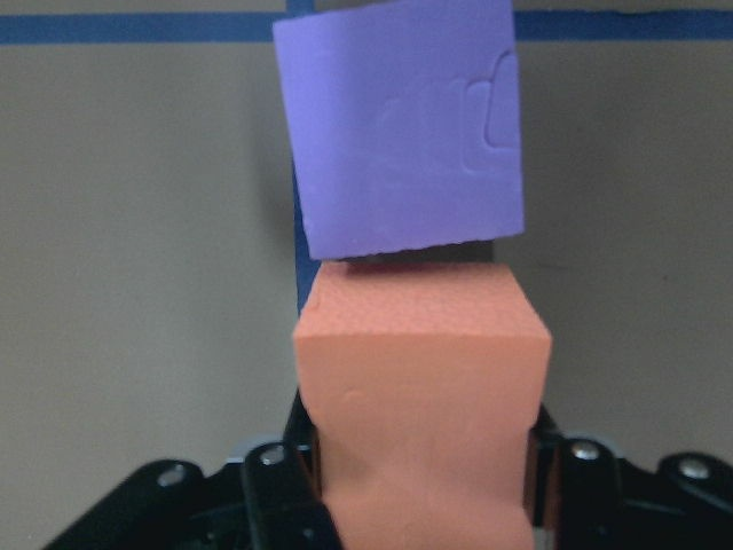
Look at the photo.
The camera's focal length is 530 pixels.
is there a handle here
No.
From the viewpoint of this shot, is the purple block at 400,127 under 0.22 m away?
Yes.
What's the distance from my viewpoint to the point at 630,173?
0.185 m.
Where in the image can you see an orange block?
425,366
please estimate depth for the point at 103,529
0.091 m.
